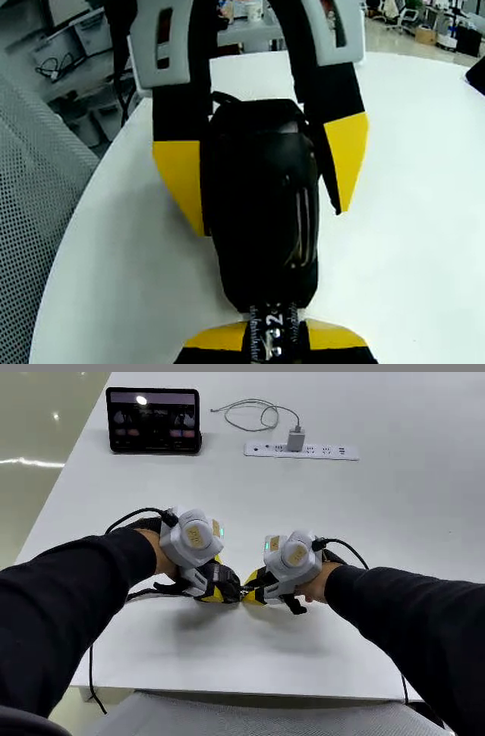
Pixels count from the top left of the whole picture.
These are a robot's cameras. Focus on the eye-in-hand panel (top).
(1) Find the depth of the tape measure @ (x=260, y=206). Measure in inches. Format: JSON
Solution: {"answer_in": 3.6}
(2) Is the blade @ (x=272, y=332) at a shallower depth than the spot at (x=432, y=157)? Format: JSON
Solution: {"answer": true}
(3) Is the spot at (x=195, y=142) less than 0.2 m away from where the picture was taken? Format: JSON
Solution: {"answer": true}
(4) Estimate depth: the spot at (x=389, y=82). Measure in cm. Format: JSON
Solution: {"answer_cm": 31.1}
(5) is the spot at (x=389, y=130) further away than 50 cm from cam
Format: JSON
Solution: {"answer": false}
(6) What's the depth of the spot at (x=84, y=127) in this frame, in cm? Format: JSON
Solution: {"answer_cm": 139.5}
